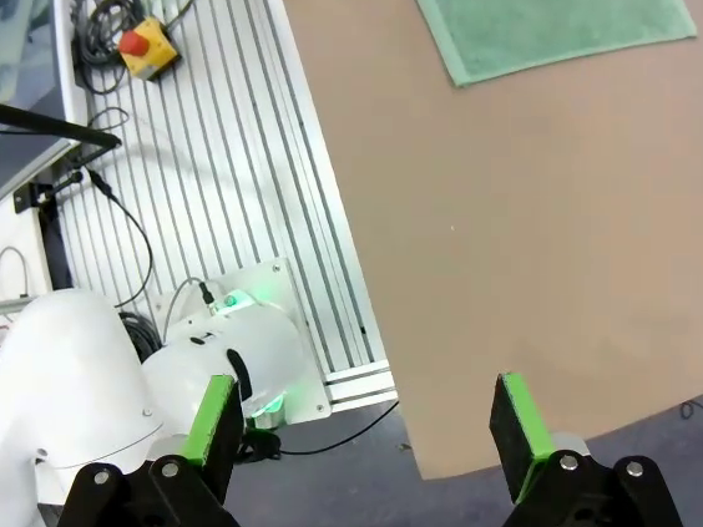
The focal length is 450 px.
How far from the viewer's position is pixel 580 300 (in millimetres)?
437

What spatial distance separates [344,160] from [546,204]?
0.220m

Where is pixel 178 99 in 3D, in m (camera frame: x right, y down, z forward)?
(-0.278, -0.264, 0.657)

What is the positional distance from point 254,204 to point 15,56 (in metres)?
0.643

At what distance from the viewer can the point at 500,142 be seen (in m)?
0.443

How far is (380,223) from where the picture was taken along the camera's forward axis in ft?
1.550

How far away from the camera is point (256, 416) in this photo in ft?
1.878

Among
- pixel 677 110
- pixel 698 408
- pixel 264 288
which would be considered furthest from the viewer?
pixel 698 408

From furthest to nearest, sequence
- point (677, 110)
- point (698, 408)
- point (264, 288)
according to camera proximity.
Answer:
point (698, 408)
point (264, 288)
point (677, 110)

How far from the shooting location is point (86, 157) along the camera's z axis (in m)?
0.680

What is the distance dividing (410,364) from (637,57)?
437 mm

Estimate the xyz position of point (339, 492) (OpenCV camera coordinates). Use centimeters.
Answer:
(-4.2, 80.7, 145.0)

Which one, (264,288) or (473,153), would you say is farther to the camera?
(264,288)

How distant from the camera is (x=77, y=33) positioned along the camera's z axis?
2.198 ft

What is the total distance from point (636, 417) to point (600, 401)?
5.8 cm

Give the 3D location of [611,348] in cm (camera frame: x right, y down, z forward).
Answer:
(28.5, 9.3, 43.3)

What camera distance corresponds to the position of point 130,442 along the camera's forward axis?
28.5cm

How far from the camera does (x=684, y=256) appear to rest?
0.409 meters

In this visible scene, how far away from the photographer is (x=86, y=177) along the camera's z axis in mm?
700

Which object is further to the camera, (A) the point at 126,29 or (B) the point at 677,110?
(A) the point at 126,29

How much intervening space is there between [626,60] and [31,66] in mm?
974

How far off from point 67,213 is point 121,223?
0.140 m

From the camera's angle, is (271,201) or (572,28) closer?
(572,28)
